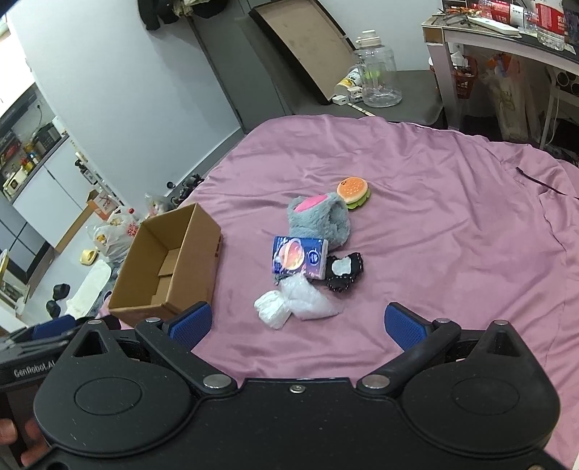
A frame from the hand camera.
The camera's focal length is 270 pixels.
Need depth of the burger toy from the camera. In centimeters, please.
43.3 cm

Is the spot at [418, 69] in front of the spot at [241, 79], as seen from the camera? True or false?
True

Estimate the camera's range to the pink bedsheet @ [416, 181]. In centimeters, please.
42.3 cm

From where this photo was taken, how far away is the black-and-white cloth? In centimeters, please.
34.4 cm

